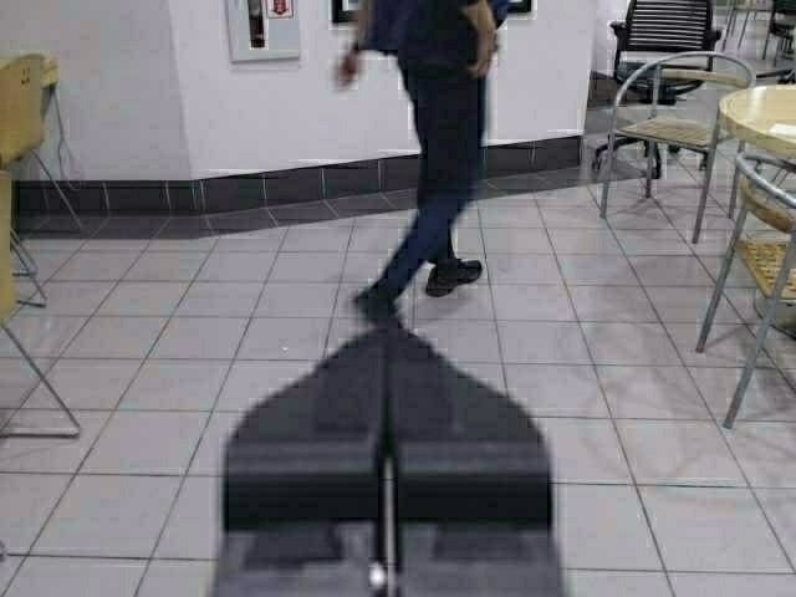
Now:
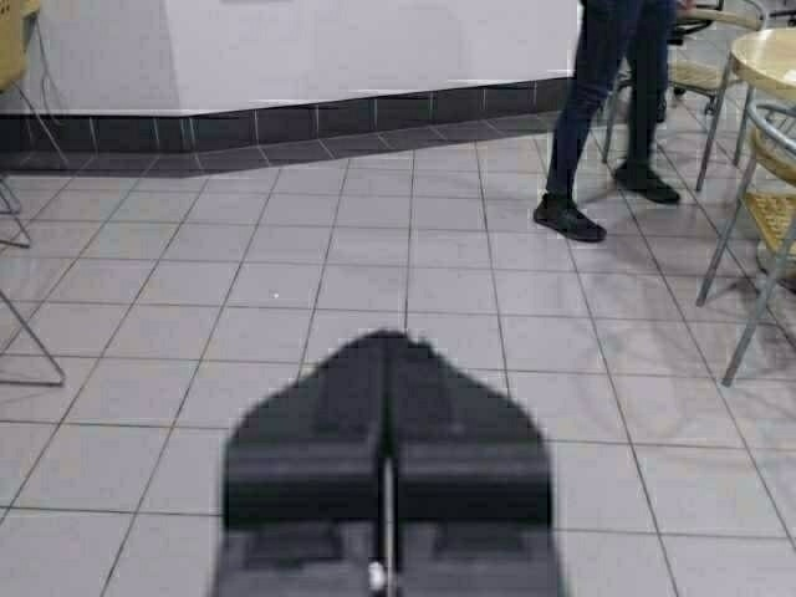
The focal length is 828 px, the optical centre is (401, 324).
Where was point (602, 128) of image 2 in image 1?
[599, 185]
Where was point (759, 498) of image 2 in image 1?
[763, 535]
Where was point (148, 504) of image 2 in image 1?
[162, 550]
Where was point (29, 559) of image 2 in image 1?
out of view
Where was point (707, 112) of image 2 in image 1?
[701, 168]
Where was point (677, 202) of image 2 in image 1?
[674, 253]
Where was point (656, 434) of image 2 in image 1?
[659, 475]
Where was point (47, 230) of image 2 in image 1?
[63, 290]
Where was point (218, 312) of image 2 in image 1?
[228, 365]
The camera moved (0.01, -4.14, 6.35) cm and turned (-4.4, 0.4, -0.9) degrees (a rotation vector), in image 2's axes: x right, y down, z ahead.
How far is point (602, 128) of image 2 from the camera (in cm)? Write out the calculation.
Match in image 1: (599, 185)
Lens distortion: small
Corrected for the turn = (599, 185) rotated by (4.4, -0.4, 0.9) degrees = (599, 122)
Parallax in y = 122 - 128 = -6 px, too small to triangulate
Depth ≈ 381.2 cm
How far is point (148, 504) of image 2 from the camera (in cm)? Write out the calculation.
Match in image 1: (162, 550)
Lens distortion: small
Corrected for the turn = (162, 550) rotated by (4.4, -0.4, 0.9) degrees = (157, 480)
Parallax in y = 480 - 504 = -24 px
Pixels from centre = 480 - 324 = 156 px
Depth = (focal length × move down - pixels from centre × move ahead) / parallax = (828 × (-4.14) - 156 × 6.35) / (-24) = (-3427.92 - 990.6) / (-24) = -4418.52 / (-24) = 184.1 cm
